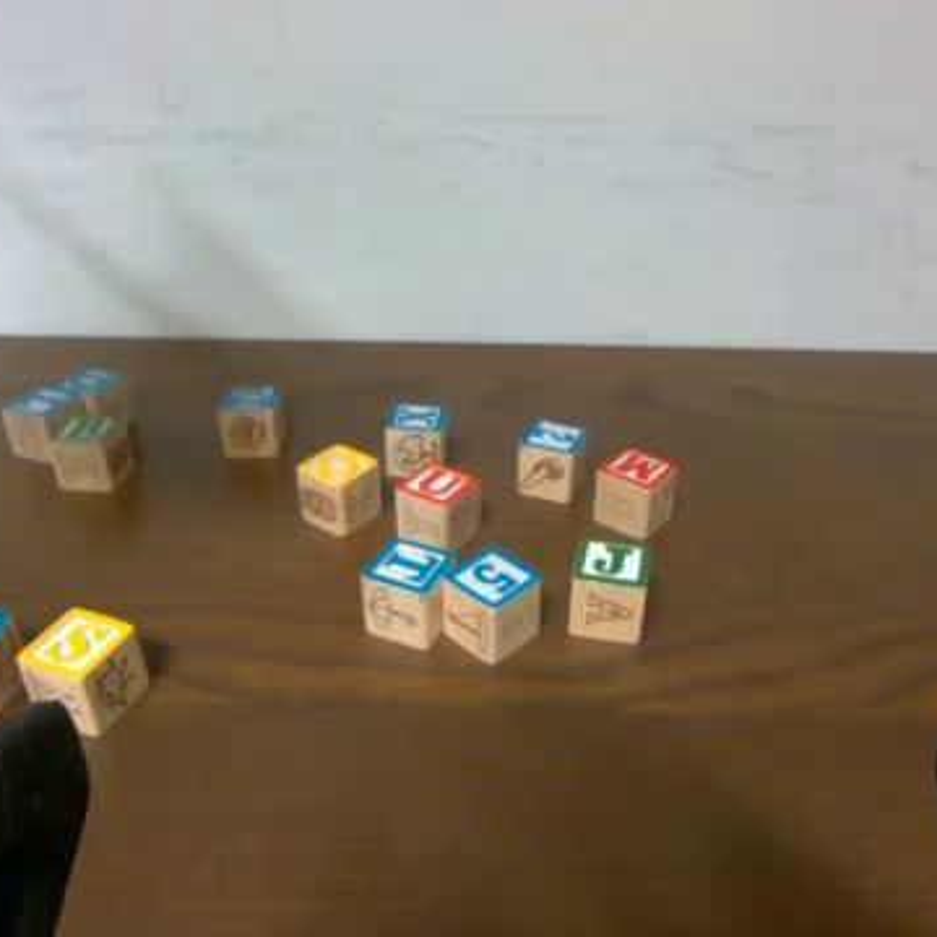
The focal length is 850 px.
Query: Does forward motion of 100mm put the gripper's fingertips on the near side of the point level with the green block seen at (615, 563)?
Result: Yes
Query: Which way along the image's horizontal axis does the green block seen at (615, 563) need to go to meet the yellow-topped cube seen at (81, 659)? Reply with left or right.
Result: Left
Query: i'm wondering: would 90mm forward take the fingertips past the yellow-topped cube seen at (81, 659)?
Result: No
